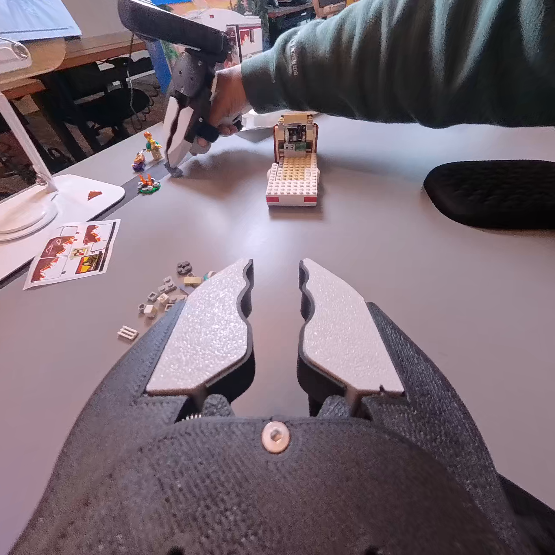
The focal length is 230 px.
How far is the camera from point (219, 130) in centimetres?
37.8

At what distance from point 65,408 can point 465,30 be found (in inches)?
18.80

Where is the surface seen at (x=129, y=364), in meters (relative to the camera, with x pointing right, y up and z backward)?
(-0.044, -0.026, -0.069)

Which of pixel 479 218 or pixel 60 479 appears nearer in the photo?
pixel 60 479

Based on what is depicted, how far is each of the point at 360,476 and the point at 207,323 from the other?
60 millimetres

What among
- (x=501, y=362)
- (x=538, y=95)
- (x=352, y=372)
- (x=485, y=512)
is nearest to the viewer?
(x=485, y=512)

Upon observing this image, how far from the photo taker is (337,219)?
0.291 meters

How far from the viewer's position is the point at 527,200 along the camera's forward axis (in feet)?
0.854

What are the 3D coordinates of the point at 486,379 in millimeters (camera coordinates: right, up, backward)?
(152, -74, -169)

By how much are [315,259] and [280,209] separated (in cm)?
9.9

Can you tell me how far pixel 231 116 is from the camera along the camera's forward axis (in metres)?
0.364

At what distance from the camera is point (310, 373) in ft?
0.233

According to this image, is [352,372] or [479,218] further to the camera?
[479,218]

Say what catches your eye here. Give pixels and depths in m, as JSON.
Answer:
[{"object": "sticker sheet", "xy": [73, 253], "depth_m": 0.274}, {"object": "partly built white vehicle", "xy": [292, 177], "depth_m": 0.322}]

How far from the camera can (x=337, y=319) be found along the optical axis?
0.281ft

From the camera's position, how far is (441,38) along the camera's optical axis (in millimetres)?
230

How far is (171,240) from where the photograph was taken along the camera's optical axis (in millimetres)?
283

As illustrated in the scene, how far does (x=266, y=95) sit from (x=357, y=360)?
396mm
